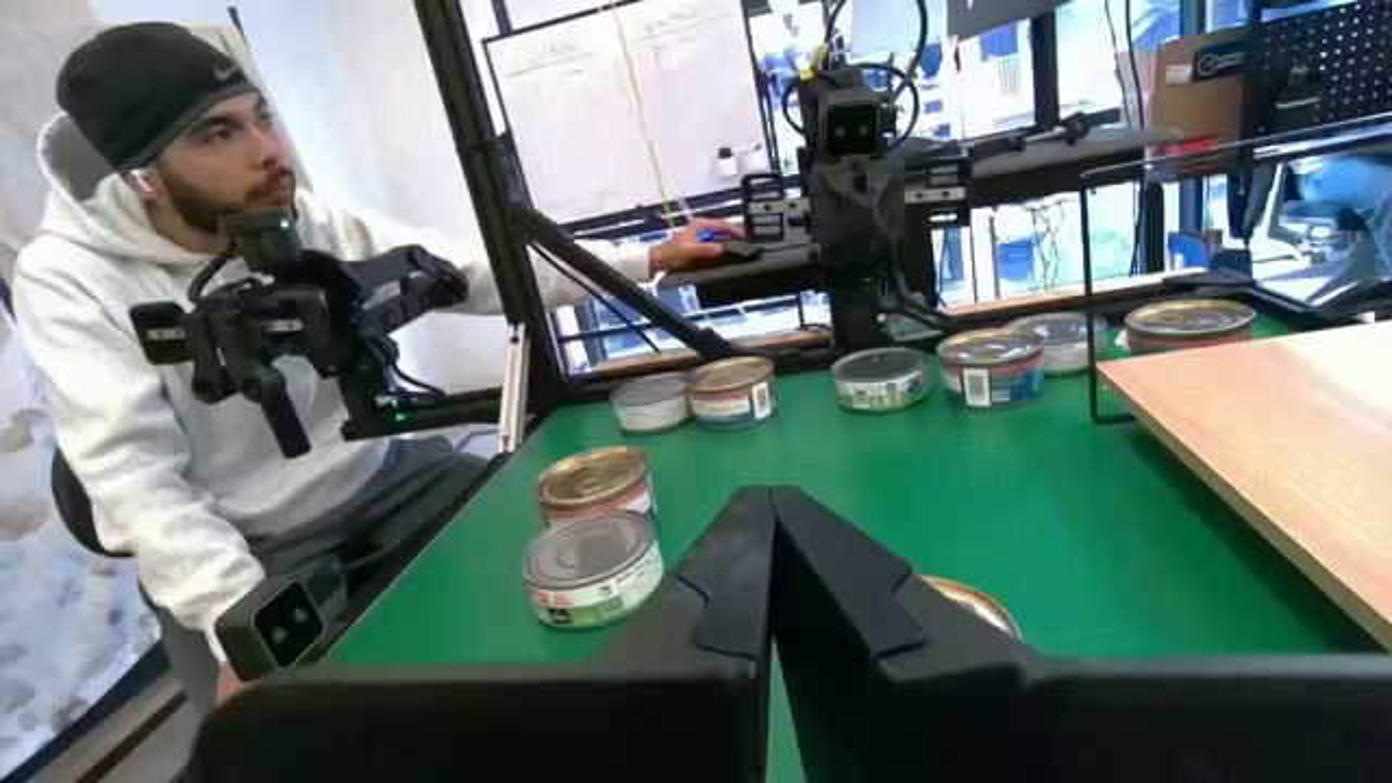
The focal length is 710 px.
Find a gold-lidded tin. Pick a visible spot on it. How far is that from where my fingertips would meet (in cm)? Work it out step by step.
Where the fingertips would meet: pixel (774, 515), depth ≈ 10.9 cm
Gold-lidded tin: pixel (597, 481), depth ≈ 50.6 cm
Forward = object depth − fingertip depth = 50.6 − 10.9 = 39.7 cm
Right of the fingertips ≈ -8.8 cm
Down from the fingertips ≈ 4.4 cm
Total distance = √(forward² + right² + down²) = √(39.7² + (-8.8)² + 4.4²) = 40.9 cm
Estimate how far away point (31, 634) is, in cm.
152.0
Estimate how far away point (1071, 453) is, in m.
0.480
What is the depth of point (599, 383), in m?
0.837
